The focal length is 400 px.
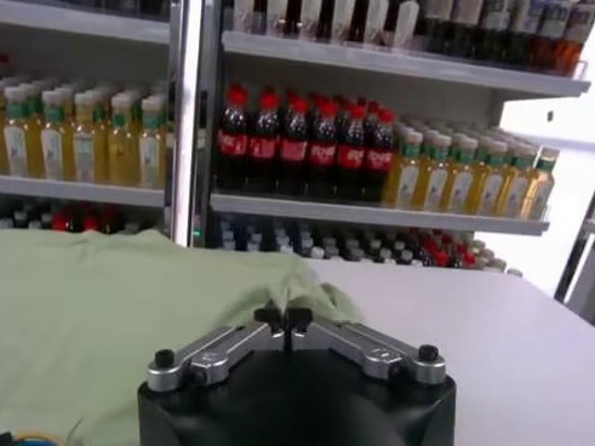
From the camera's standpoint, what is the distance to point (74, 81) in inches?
41.39

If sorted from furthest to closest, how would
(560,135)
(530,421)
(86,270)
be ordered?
(560,135) > (86,270) > (530,421)

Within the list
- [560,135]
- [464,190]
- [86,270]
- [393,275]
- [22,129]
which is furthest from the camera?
[560,135]

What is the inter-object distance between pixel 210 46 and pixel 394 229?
0.755 m

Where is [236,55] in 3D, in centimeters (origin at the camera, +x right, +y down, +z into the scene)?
(-17.1, -46.9, 111.9)

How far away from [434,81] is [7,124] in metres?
1.164

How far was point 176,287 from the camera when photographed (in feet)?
1.287

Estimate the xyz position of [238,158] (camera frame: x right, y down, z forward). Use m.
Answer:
(-0.139, -0.150, 0.928)

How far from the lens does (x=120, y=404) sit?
25.1cm

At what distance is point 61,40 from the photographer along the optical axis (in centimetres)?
106.9

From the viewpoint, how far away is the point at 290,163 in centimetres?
95.1

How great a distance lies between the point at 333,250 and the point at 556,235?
1226mm

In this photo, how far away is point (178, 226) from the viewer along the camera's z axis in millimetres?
844

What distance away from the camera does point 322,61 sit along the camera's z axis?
0.884 meters

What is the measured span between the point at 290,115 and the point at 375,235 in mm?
485

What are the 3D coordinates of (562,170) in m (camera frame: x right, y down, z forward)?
(1.078, -0.214, 1.692)

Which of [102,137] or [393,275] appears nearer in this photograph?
[393,275]

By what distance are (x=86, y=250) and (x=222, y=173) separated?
0.529 metres

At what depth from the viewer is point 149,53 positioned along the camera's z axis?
1.121 meters

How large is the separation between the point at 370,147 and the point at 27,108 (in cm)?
78.0

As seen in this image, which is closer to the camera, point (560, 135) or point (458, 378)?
point (458, 378)

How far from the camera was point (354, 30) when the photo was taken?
92.7cm

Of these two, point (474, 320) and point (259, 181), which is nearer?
point (474, 320)
